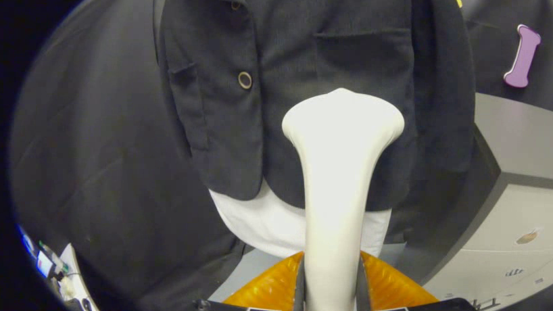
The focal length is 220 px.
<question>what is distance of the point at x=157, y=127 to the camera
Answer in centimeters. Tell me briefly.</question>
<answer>The point at x=157, y=127 has a depth from the camera of 82.7 centimeters.</answer>
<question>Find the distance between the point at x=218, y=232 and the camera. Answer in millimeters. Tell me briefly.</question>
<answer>The camera is separated from the point at x=218, y=232 by 1195 millimeters.</answer>
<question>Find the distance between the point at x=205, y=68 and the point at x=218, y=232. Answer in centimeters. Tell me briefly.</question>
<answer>Between the point at x=205, y=68 and the point at x=218, y=232, the distance is 117.0 centimeters.</answer>
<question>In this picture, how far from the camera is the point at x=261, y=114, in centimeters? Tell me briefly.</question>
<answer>Relative to the camera, the point at x=261, y=114 sits at a depth of 25.0 centimeters.</answer>
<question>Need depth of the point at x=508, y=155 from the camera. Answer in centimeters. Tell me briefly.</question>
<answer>The point at x=508, y=155 is at a depth of 12.1 centimeters.</answer>
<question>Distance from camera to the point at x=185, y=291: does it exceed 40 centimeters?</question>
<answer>Yes</answer>
